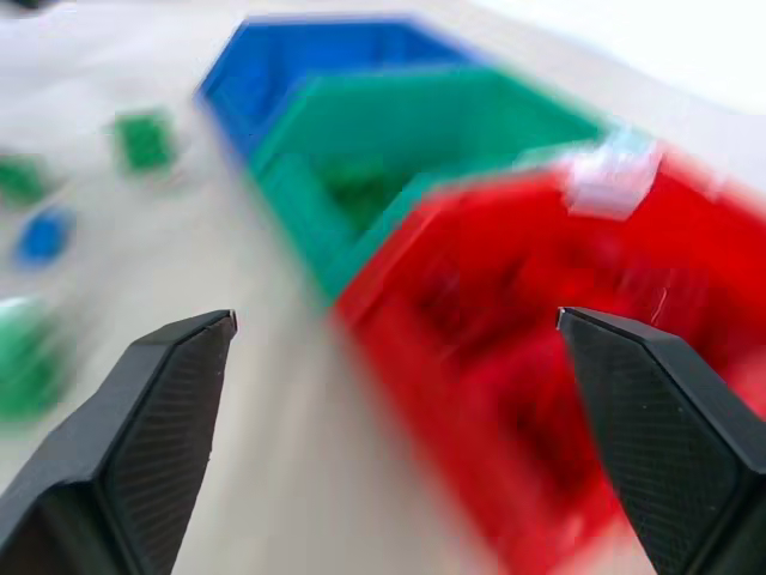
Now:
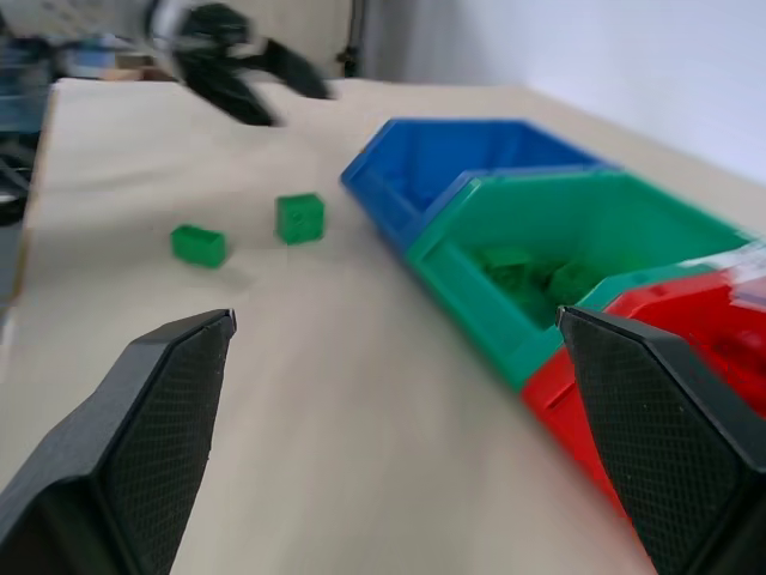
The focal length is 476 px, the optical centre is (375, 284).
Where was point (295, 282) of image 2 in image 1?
[128, 212]
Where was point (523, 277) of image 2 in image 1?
[378, 193]
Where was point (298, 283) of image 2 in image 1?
[132, 213]
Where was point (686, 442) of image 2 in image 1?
on the gripper
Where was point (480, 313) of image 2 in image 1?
[305, 234]
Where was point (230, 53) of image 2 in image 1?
out of view
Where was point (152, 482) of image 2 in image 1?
on the gripper
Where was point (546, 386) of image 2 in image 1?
[353, 309]
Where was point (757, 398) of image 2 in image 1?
hidden
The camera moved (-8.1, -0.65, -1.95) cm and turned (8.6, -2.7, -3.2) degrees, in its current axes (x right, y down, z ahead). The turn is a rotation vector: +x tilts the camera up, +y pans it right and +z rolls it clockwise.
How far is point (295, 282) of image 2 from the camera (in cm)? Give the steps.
In image 1: (128, 212)
Lens distortion: small
Without the rotation = (128, 212) rotated by (-8.6, 2.7, 3.2) degrees = (161, 272)
Disparity in x = 161 - 295 = -134 px
Pixels from centre = 161 - 375 = -214 px
Depth = (focal length * move right - pixels from centre * move ahead) / disparity = (476 * (-8.1) - (-214) * (-1.95)) / (-134) = (-3855.6 - 417.3) / (-134) = -4272.9 / (-134) = 31.9 cm
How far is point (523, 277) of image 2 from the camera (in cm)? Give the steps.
In image 1: (378, 193)
Lens distortion: small
Without the rotation = (378, 193) rotated by (-8.6, 2.7, 3.2) degrees = (403, 266)
Disparity in x = 403 - 523 = -120 px
Pixels from centre = 403 - 375 = 28 px
Depth = (focal length * move right - pixels from centre * move ahead) / disparity = (476 * (-8.1) - 28 * (-1.95)) / (-120) = (-3855.6 - (-54.6)) / (-120) = -3801 / (-120) = 31.7 cm
